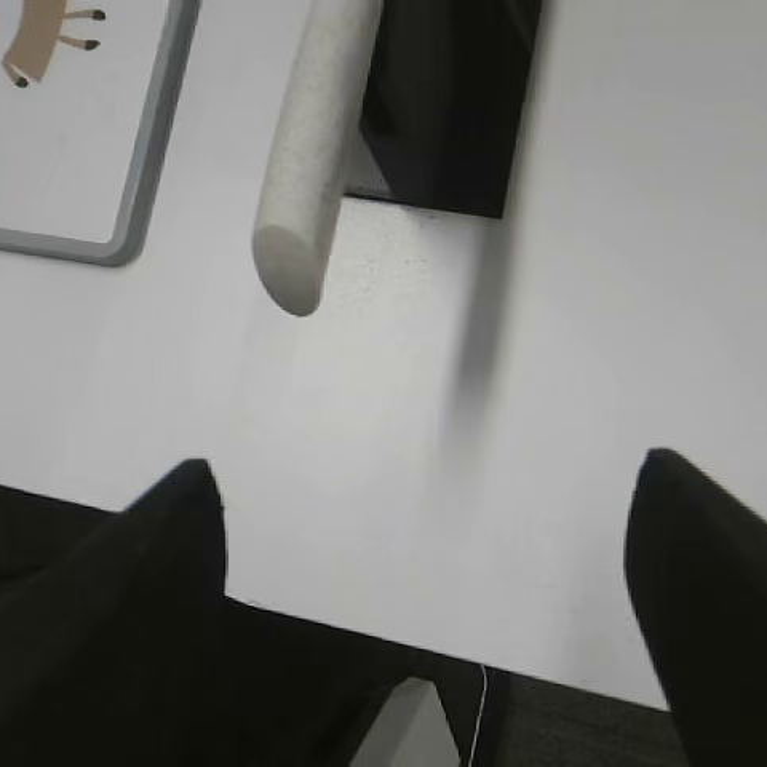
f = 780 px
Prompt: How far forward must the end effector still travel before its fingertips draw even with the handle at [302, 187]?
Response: Approximately 10.5 centimeters.

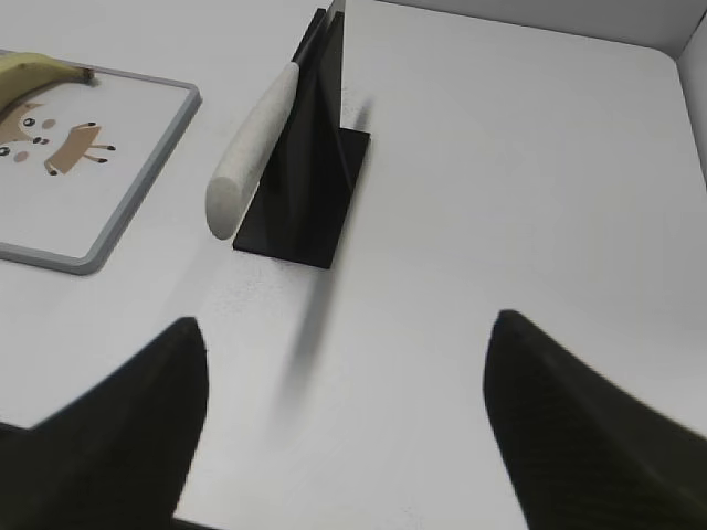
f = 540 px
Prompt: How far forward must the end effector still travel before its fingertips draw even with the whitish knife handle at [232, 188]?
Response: Approximately 15.6 centimeters.

